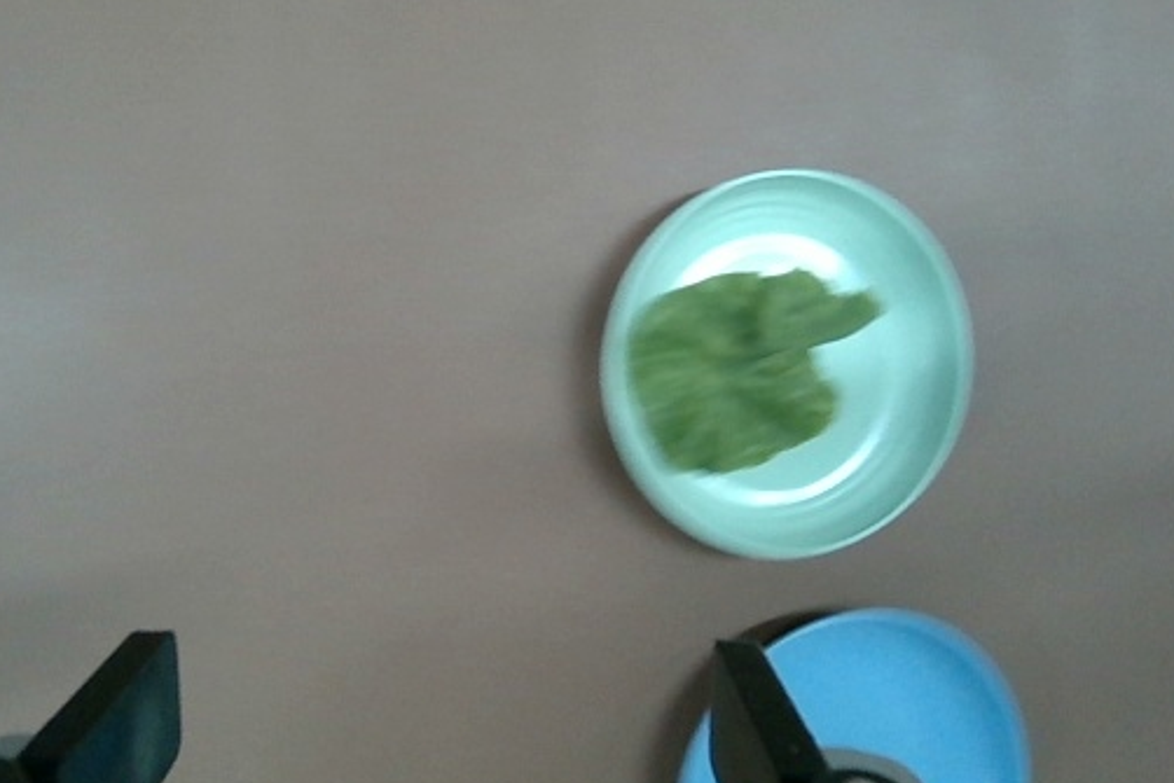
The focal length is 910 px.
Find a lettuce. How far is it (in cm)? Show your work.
Location: (742, 370)
Endpoints: (731, 274), (788, 447)
Span in pixels = sqrt((788 - 731)**2 + (447 - 274)**2) = 182 px
Physical span ~ 9.7 cm
Distance = focal length * physical span / span in pixels = 910 * 9.7 / 182 = 48.5 cm
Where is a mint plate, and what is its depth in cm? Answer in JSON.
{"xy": [917, 445], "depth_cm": 48.9}
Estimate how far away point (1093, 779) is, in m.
0.524
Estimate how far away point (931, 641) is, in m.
0.485
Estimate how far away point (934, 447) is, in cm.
48.5
